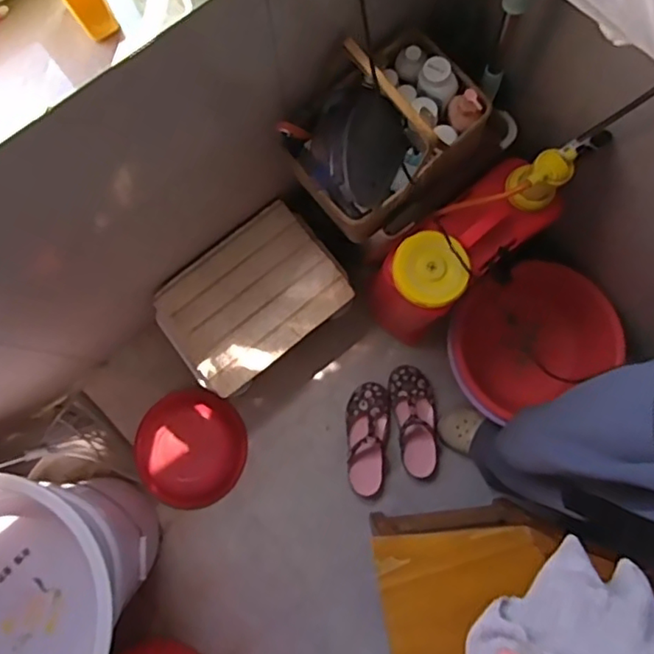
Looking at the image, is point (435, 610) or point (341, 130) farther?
point (435, 610)

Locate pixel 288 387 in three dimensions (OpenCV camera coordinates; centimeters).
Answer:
(-9.2, 13.3, 139.3)

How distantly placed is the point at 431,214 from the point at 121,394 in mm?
830

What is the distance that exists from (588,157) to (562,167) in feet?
0.327

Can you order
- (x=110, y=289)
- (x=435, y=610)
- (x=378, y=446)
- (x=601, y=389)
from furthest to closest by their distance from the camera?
(x=378, y=446) > (x=110, y=289) > (x=435, y=610) > (x=601, y=389)

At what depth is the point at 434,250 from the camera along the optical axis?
3.186 feet

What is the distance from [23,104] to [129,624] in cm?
112.4

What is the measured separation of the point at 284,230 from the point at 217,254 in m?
0.147

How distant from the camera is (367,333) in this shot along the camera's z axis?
1.392 meters

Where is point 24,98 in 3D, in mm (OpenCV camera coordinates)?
(-316, -239, 578)

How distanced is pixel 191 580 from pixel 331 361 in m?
0.567

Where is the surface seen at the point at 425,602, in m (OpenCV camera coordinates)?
(0.160, 0.449, 1.055)

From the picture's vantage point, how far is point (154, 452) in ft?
4.260

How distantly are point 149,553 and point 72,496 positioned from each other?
26.5 cm

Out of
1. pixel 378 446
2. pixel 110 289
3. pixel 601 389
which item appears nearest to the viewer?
pixel 601 389

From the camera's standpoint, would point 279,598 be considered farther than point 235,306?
Yes

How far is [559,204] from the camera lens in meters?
1.030

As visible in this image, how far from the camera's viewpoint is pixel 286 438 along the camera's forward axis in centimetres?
139.5

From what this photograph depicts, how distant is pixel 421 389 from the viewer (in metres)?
1.351

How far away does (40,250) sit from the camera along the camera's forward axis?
1.022 m

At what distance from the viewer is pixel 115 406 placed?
1.386m

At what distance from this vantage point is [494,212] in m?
1.022

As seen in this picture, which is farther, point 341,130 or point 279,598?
point 279,598
